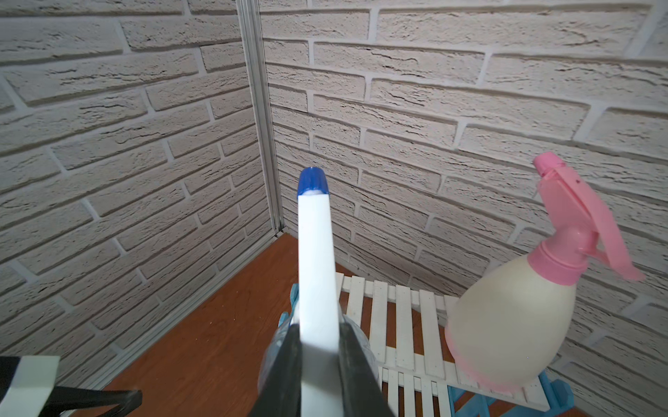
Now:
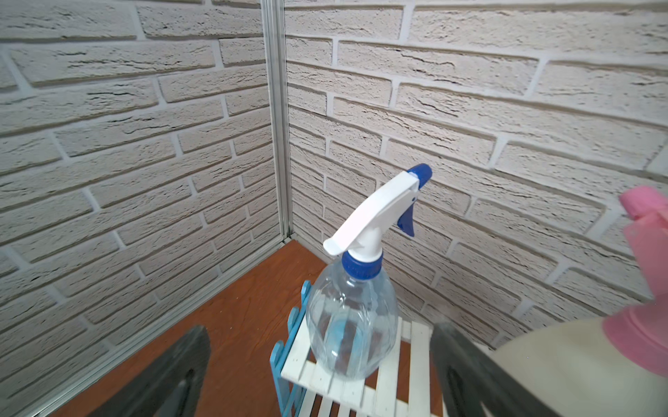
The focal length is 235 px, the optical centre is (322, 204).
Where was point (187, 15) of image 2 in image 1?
[168, 27]
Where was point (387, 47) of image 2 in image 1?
[358, 46]
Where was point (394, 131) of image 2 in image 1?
[371, 122]
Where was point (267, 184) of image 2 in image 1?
[255, 181]
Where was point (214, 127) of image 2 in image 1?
[202, 131]
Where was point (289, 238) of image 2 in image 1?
[281, 232]
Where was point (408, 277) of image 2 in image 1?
[394, 255]
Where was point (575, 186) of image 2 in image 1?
[522, 158]
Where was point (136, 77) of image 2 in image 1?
[124, 89]
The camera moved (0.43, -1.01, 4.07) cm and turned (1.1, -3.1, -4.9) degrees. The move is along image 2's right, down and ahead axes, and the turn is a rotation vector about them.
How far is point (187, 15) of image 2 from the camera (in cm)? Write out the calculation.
Match in image 1: (168, 27)
Lens distortion: small, but non-square pixels can throw off triangulation
Depth by eye ≈ 40.1 cm
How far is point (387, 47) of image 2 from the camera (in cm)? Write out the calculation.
Match in image 1: (358, 46)
Lens distortion: small, but non-square pixels can throw off triangulation
Depth by eye ≈ 38.5 cm
